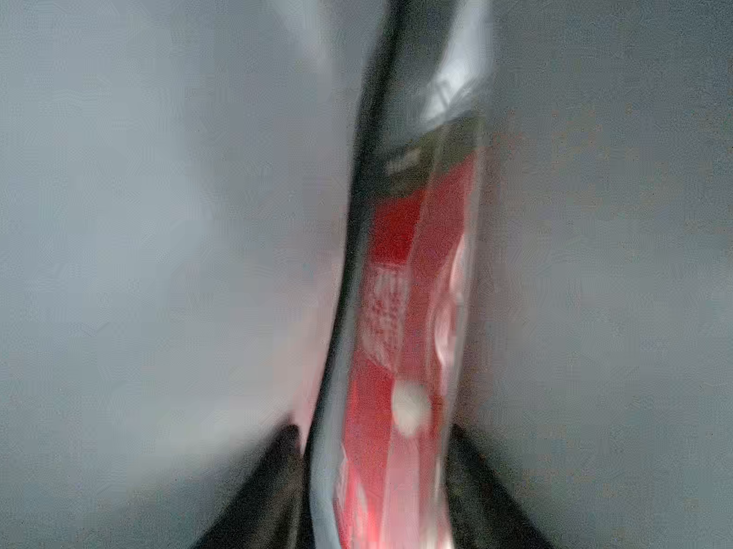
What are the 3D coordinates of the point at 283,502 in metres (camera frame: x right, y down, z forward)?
(-0.018, 0.046, 0.069)

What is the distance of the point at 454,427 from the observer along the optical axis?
91 millimetres

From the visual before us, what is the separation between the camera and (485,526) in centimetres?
6.4

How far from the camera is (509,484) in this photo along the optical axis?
86mm

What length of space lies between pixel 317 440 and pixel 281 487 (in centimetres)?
5.5

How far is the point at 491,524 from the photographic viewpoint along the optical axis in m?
0.062

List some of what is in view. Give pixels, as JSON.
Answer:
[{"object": "blurred flat red-and-black packet", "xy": [397, 284]}]

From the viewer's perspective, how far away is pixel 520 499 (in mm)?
83

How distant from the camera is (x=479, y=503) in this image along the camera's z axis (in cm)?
6.8

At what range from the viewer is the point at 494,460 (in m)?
0.089

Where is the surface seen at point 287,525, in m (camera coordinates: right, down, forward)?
(-0.017, 0.052, 0.069)

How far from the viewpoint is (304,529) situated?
100mm
